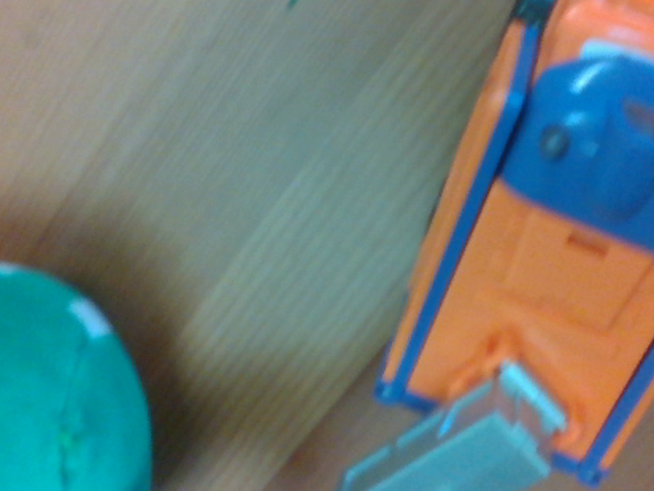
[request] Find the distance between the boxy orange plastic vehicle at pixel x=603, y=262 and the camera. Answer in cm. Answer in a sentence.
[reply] Its depth is about 16.5 centimeters.
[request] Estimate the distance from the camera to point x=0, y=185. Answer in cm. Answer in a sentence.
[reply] That's 23.2 centimeters.
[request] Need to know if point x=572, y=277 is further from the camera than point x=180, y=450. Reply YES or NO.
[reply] NO
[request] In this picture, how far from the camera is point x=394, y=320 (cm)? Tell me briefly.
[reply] Maybe 22.6 centimeters.
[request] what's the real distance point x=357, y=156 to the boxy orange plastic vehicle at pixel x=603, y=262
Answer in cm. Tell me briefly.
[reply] About 6.9 centimeters.
